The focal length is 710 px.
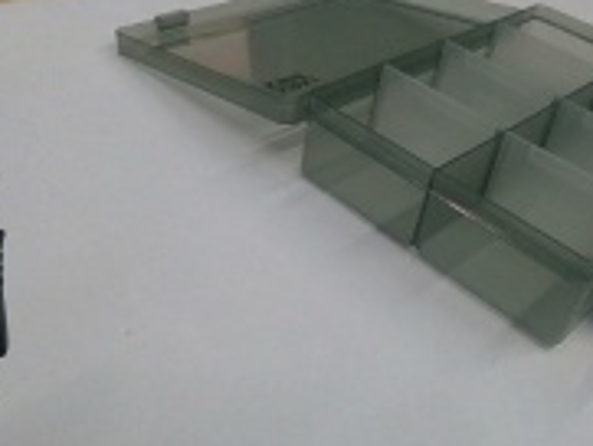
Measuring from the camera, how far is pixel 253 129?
1.104 ft

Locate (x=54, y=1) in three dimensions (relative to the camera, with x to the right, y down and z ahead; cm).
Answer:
(-14.5, -13.2, 41.2)

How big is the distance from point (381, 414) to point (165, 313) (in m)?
0.079

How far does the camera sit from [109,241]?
0.876 feet

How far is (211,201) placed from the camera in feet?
0.956

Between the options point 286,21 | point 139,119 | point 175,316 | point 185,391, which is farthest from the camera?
point 286,21

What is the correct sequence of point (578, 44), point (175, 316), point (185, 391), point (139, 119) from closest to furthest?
point (185, 391) → point (175, 316) → point (139, 119) → point (578, 44)

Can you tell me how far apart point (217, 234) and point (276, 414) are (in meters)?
0.082

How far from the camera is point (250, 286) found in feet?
0.847

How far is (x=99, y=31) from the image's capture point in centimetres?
39.3

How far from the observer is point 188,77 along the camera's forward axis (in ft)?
1.144

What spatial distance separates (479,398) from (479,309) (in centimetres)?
4.1

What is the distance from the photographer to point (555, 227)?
28.6 cm

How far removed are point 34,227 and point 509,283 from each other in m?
0.176

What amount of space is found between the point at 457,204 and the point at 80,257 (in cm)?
13.6

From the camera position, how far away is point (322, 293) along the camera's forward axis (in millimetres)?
261

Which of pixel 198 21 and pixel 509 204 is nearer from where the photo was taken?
pixel 509 204

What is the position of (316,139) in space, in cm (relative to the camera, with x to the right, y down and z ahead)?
(0.8, -3.6, 30.1)

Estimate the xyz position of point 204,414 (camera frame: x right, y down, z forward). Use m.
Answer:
(-0.027, 0.057, 0.216)

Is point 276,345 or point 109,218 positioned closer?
point 276,345

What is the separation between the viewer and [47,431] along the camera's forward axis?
8.04 inches

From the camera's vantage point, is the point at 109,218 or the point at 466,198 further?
the point at 109,218

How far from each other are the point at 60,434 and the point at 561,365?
6.49 inches
